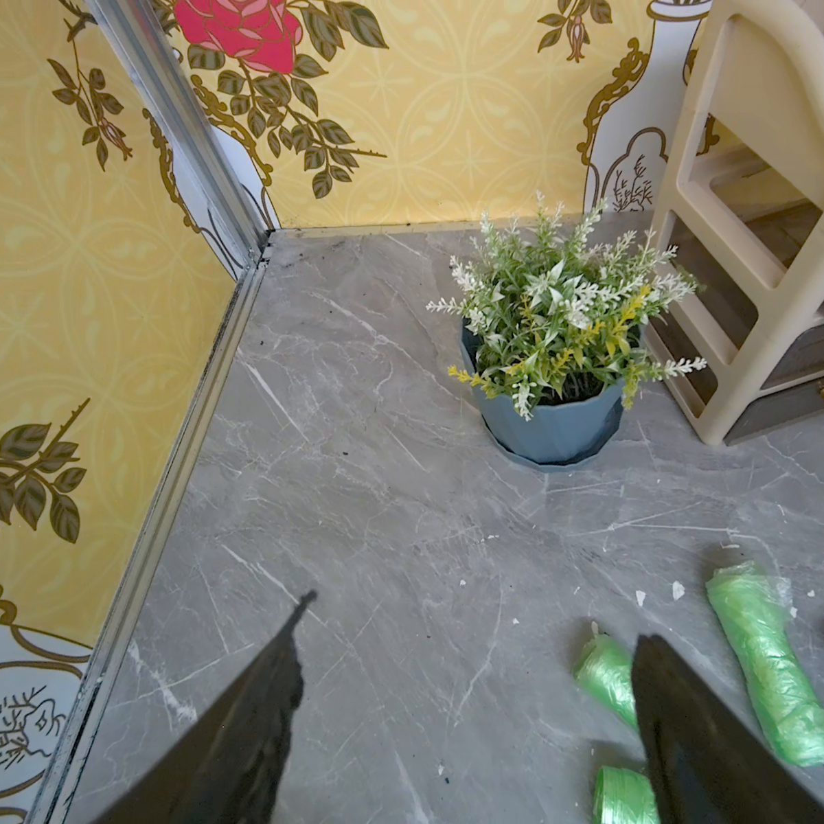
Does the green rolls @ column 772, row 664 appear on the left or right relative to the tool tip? right
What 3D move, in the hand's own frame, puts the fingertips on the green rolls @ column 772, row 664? right by 20.4 cm, down by 19.2 cm and forward by 13.3 cm
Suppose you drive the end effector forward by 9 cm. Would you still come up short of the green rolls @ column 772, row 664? yep
